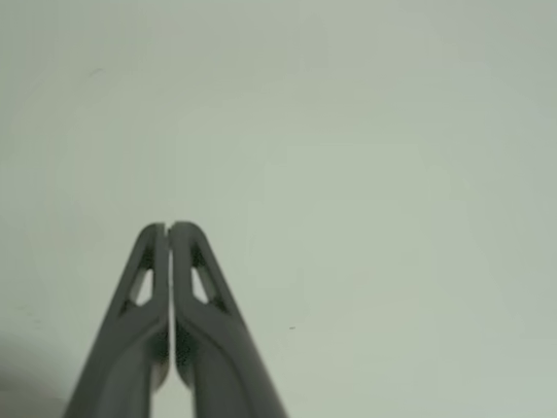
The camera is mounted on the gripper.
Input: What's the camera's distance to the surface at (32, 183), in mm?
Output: About 578 mm.
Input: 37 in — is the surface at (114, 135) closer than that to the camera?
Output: Yes.
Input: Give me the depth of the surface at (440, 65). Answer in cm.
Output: It's roughly 57.7 cm from the lens.
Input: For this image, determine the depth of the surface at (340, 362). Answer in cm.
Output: Close to 81.7 cm.
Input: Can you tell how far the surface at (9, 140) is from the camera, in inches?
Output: That's 21.3 in.
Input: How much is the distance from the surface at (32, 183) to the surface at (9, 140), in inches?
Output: About 2.5 in.
